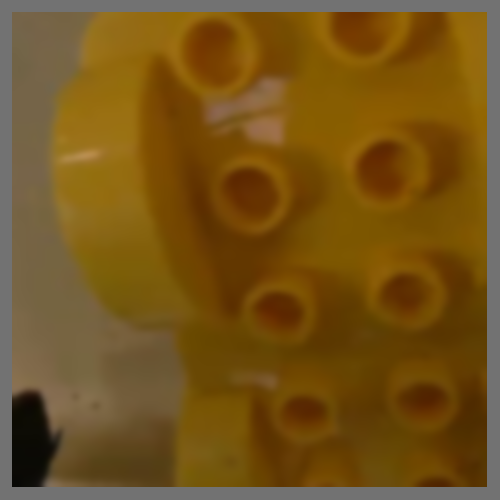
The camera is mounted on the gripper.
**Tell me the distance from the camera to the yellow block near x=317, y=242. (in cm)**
The depth is 6.1 centimeters.

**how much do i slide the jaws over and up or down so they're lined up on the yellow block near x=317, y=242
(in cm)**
0.2 centimeters to the right and 4.5 centimeters up, then it's aligned.

